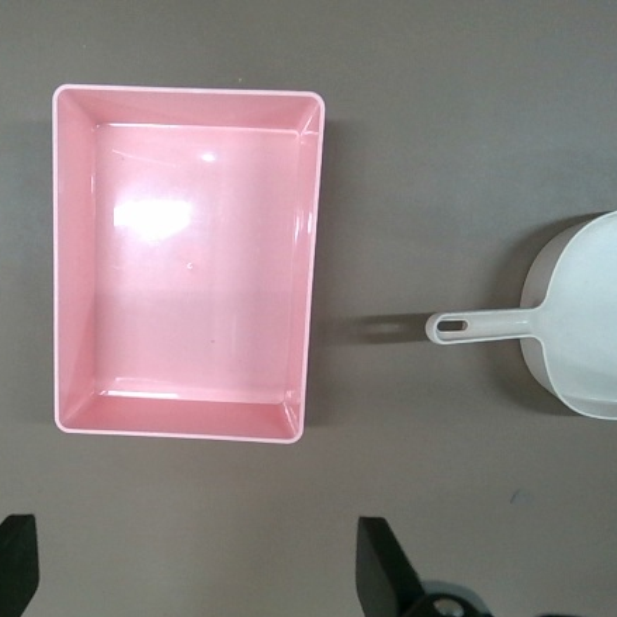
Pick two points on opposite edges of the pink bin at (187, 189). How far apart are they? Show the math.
Actual size: about 31.7 cm
Opposite edges: (174, 436), (189, 89)
Size in the image = sqrt((189 - 174)^2 + (436 - 89)^2) = 347 px
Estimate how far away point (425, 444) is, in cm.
62.9
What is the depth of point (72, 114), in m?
0.509
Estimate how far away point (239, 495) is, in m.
0.638
